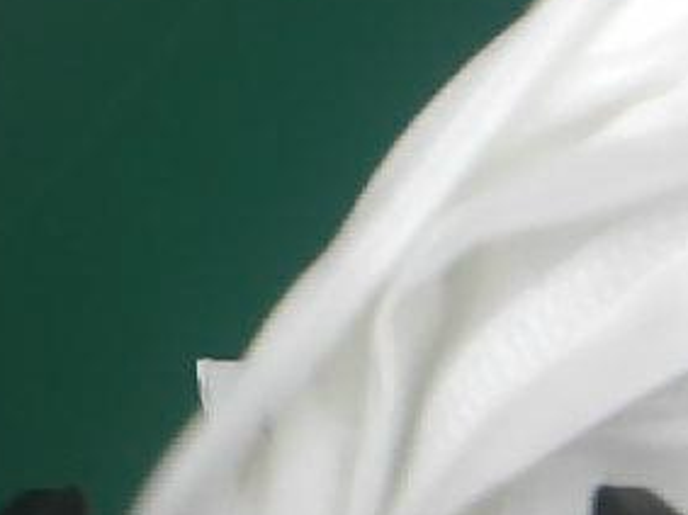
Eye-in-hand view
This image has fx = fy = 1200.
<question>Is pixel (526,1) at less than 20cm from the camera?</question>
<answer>No</answer>
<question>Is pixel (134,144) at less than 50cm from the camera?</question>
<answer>Yes</answer>
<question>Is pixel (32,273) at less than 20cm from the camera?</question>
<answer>No</answer>
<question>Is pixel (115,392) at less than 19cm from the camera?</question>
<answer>No</answer>
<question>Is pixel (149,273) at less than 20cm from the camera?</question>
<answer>No</answer>
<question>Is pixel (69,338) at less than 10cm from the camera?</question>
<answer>No</answer>
